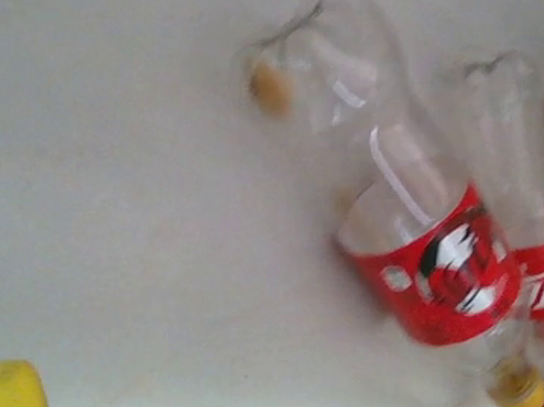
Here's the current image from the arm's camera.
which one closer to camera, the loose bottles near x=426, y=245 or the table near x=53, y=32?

The table

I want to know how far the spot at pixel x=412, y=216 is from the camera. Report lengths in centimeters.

Roughly 25.5 cm

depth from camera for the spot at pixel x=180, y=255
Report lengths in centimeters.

Roughly 24.6 cm

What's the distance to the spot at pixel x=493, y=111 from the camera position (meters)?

Roughly 0.351 m

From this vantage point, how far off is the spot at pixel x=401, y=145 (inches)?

Roughly 9.9 in

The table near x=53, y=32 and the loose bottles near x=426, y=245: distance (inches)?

Roughly 6.7 in

